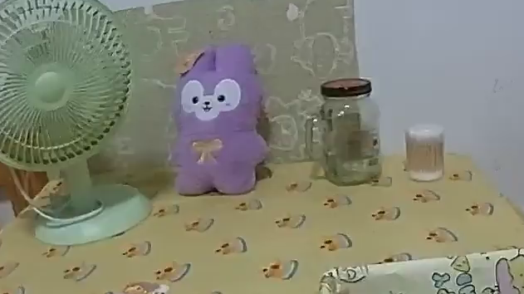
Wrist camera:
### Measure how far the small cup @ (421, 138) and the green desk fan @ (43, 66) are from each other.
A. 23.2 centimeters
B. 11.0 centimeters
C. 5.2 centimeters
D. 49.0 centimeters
D

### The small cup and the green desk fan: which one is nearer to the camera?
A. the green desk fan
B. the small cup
A

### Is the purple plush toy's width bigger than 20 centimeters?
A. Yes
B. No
B

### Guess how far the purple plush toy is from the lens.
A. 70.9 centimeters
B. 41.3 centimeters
A

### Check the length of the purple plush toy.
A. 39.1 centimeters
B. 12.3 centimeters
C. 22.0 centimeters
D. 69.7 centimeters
C

